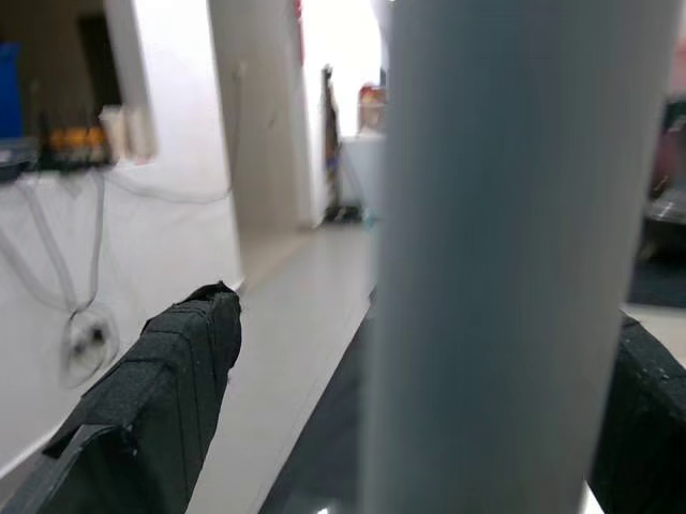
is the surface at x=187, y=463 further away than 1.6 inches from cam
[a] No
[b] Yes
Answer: [b]
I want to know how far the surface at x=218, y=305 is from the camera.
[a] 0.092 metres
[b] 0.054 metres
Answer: [a]
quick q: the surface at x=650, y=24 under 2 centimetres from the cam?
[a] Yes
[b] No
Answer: [b]
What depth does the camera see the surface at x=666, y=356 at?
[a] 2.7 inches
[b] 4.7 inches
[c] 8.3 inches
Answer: [a]
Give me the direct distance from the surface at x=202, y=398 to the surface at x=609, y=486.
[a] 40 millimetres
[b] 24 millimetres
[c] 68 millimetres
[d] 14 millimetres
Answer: [c]
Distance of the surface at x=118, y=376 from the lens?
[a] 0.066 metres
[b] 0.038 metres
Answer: [a]
